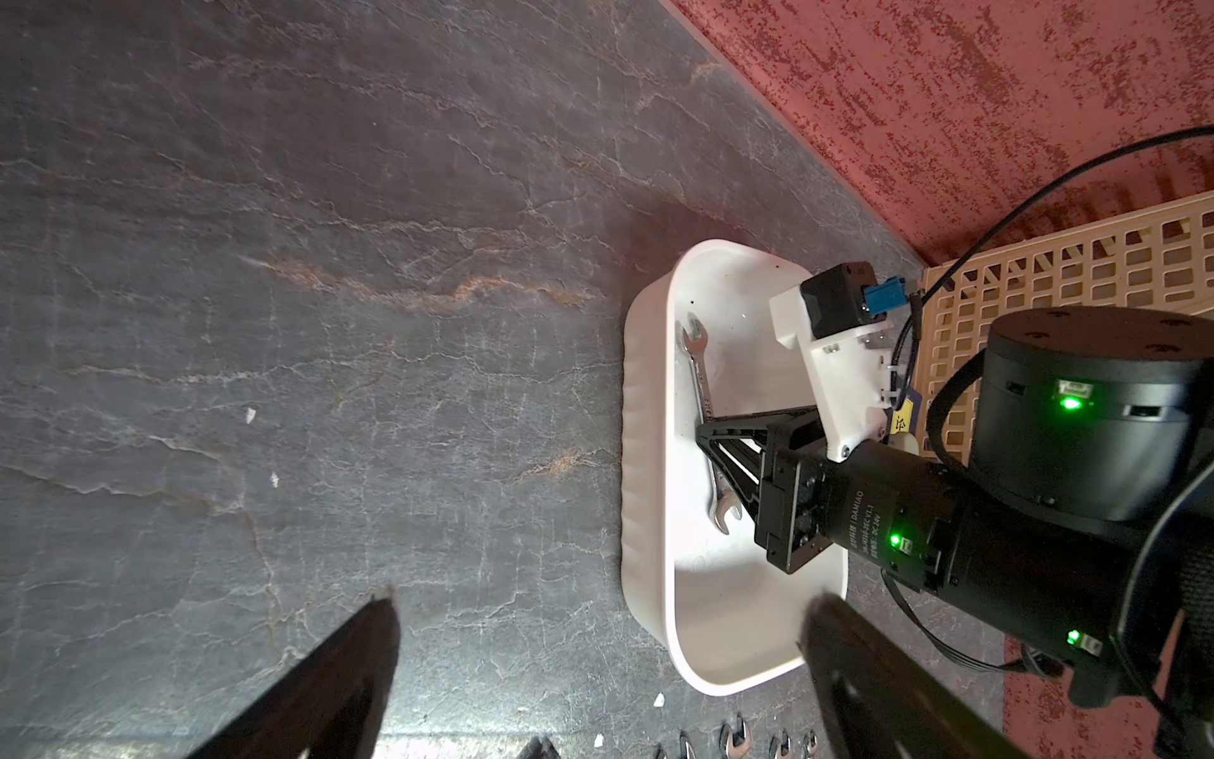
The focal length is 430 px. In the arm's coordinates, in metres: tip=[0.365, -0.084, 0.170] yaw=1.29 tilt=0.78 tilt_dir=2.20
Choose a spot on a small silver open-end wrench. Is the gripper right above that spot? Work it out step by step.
Small silver open-end wrench: pixel (699, 374)
Where the gripper would land: (446, 509)
Offset right in the image ≈ 0.181 m
Offset up in the image ≈ 0.079 m
Image right, in the arm's axes = (cos(yaw), sin(yaw)) = (cos(1.29), sin(1.29)) = (0.277, 0.961)
Image up, in the arm's axes = (-sin(yaw), cos(yaw)) = (-0.961, 0.277)
Move = offset right × image right + offset up × image up = 0.181 × (0.277, 0.961) + 0.079 × (-0.961, 0.277) = (-0.026, 0.196) m
Target = tip + move = (0.365, -0.084) + (-0.026, 0.196) = (0.339, 0.112) m
Distance to move = √((-0.026)² + 0.196²) = 0.198 m
Lined up (within 0.02 m)? 0.198 ≥ 0.02, so no
